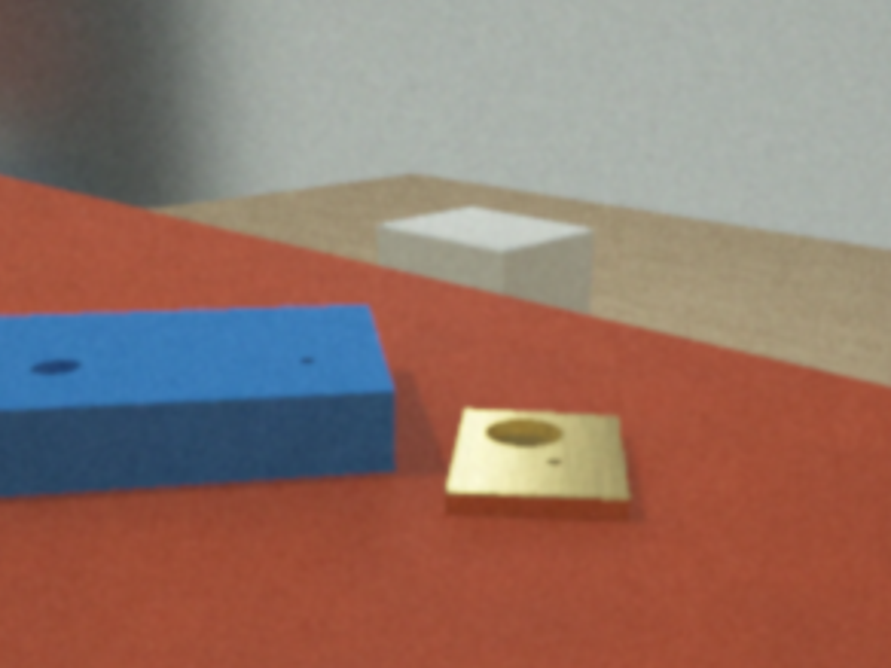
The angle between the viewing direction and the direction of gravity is 73 deg.
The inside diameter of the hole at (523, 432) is 3 centimeters.
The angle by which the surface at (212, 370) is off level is 0 deg.
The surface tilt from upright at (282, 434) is 0 deg.
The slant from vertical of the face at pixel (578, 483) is 88 deg.
